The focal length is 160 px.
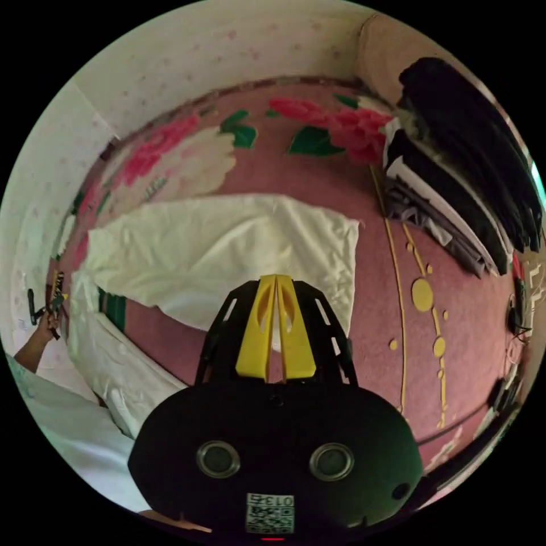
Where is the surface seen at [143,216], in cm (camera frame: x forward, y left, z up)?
(37.7, 40.4, 18.6)

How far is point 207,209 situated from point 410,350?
0.533m

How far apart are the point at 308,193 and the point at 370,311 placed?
28.4 cm

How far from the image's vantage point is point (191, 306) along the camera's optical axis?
28.5cm

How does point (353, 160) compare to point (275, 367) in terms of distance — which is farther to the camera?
point (353, 160)

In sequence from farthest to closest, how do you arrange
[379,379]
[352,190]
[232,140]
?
[232,140], [352,190], [379,379]

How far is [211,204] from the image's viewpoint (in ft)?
1.129

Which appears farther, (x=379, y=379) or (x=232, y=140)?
(x=232, y=140)

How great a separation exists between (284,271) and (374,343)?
211 millimetres

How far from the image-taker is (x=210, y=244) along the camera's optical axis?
31.7 cm

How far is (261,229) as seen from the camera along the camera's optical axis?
0.974 feet

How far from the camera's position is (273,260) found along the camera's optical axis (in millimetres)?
285

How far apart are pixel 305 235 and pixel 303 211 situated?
5.3 centimetres

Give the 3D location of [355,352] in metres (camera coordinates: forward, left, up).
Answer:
(0.241, -0.141, -0.130)

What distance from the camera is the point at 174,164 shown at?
46.5cm

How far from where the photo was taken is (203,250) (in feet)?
1.038

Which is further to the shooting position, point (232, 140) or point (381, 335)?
point (232, 140)

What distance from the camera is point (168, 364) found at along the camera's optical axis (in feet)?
0.914

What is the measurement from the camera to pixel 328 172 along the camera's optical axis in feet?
1.137

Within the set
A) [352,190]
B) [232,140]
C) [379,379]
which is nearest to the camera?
[379,379]

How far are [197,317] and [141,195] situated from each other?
0.574 m

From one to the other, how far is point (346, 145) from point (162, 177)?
0.661 metres

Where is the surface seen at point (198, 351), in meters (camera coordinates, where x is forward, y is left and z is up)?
(0.279, 0.152, -0.146)
